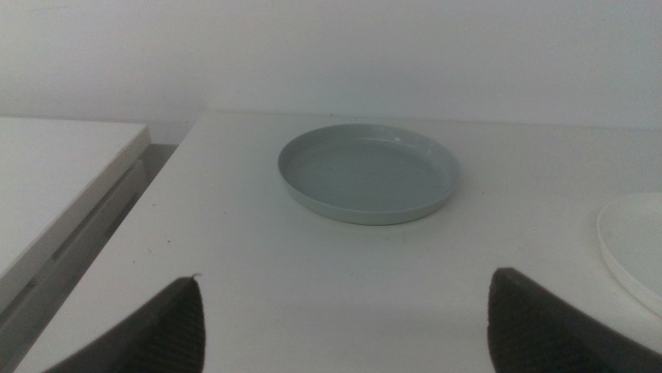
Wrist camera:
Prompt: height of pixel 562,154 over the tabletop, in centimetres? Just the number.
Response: 0.0

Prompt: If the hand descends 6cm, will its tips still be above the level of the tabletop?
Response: yes

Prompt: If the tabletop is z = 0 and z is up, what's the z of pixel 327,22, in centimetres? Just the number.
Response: 11.6

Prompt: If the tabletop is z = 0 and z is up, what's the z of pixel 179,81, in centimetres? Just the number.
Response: 3.5

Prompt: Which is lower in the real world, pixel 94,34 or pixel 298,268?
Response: pixel 298,268

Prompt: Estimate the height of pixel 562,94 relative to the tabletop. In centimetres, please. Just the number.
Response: 4.0

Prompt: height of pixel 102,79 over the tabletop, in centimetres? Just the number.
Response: 3.3

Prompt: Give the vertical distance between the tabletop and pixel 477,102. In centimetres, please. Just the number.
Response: 2.5

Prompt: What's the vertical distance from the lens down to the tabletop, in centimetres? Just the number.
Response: 24.3

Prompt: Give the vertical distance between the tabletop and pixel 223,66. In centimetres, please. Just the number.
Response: 5.8

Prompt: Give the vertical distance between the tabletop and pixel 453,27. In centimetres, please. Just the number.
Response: 11.6

